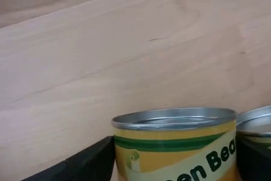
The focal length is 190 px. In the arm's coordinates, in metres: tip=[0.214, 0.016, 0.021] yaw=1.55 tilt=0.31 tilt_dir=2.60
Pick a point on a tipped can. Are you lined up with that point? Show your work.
Tipped can: at (175, 159)
Where the gripper would land: (173, 144)
Gap right in the image ~ -0.008 m
Gap up in the image ~ 0.003 m
Image right, in the arm's axes = (cos(yaw), sin(yaw)) = (cos(1.55), sin(1.55)) = (0.021, 1.000)
Image up, in the arm's axes = (-sin(yaw), cos(yaw)) = (-1.000, 0.021)
Move = gap right * image right + gap up * image up = -0.008 * (0.021, 1.000) + 0.003 * (-1.000, 0.021) = (-0.003, -0.008) m
New position = tip + move = (0.214, 0.016) + (-0.003, -0.008) = (0.211, 0.008) m
Distance to move = sqrt((-0.003)**2 + (-0.008)**2) = 0.009 m
Lined up (within 0.02 m)? 0.009 < 0.02, so yes
